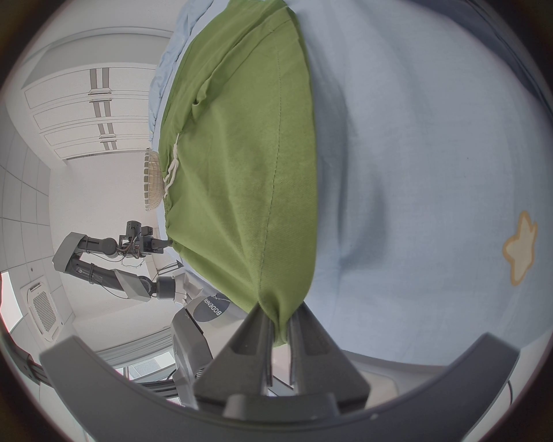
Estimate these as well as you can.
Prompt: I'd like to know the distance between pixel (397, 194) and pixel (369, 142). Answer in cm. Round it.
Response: 3

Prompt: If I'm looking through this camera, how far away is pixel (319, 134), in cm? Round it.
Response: 9

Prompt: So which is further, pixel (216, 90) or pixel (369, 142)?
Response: pixel (216, 90)

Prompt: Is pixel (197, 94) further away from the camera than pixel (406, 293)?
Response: Yes.

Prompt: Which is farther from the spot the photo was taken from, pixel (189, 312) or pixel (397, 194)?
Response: pixel (189, 312)

